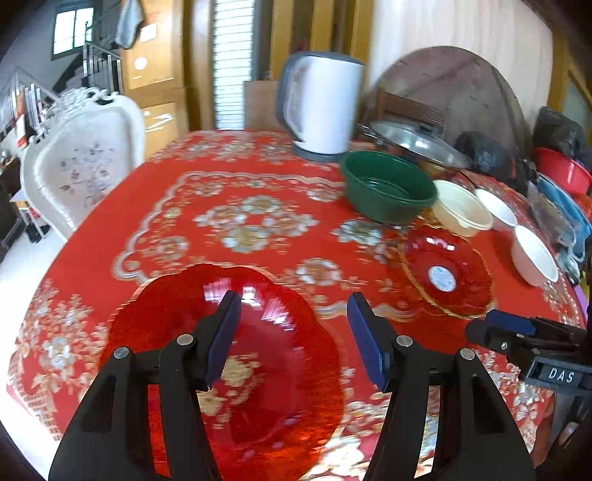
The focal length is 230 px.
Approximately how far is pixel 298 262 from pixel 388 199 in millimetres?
148

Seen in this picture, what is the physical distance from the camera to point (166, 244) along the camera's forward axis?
280 millimetres

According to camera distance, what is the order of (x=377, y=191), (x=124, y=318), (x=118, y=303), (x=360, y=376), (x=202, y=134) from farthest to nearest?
(x=202, y=134) > (x=377, y=191) > (x=118, y=303) > (x=360, y=376) > (x=124, y=318)

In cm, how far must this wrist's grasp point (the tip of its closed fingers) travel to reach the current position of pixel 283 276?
13.0

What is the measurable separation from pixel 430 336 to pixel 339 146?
0.423m

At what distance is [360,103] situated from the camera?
3.050ft

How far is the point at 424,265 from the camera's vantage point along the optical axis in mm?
282

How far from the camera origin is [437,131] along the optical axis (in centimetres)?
85.5

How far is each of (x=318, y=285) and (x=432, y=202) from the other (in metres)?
0.214

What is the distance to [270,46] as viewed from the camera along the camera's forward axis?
2.392ft

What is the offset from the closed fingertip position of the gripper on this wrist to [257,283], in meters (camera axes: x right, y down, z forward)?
(-0.031, 0.002, 0.069)

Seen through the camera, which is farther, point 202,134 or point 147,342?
point 202,134

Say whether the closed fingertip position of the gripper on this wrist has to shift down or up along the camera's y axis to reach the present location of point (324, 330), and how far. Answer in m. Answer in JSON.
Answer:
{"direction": "down", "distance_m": 0.034}

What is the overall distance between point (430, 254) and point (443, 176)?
0.245 m

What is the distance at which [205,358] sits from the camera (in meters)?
0.068

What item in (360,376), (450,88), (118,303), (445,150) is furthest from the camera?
(450,88)

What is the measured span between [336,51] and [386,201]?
36.87 inches

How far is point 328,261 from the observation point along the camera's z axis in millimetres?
280

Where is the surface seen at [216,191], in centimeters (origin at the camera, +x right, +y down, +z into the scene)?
(-13.3, -8.9, 37.6)

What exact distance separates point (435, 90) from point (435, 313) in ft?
3.793

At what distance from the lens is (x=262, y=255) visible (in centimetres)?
28.0

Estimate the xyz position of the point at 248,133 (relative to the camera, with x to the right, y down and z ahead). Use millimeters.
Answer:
(-130, -321, 609)

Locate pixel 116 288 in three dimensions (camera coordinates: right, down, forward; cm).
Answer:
(-22.3, 5.8, 22.1)

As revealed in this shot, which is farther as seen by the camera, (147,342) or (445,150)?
(445,150)

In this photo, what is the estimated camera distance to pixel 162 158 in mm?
481

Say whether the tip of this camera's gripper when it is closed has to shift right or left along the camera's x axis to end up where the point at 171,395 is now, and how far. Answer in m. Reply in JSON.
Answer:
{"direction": "left", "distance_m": 0.035}

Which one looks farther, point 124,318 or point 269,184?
point 269,184
